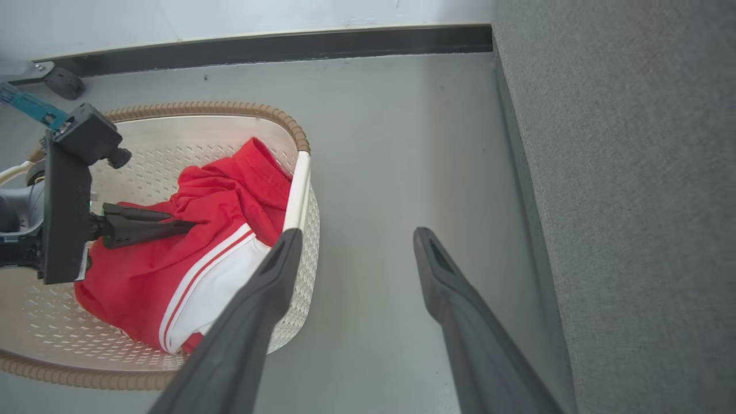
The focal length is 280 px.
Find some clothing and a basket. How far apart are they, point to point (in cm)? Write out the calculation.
Clothing: at (218, 230), depth ≈ 26.2 cm
Basket: at (201, 107), depth ≈ 26.3 cm
Offset across the image ≈ 12.0 cm
Depth offset = 26.3 − 26.2 = 0.1 cm
Total distance = √(offset across the image² + depth offset²) = √(12.0² + 0.1²) = 12.0 cm
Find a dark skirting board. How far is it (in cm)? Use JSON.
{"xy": [276, 46], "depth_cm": 47.5}
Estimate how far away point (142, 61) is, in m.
0.515
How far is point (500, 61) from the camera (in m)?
0.333
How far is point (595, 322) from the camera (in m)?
0.155
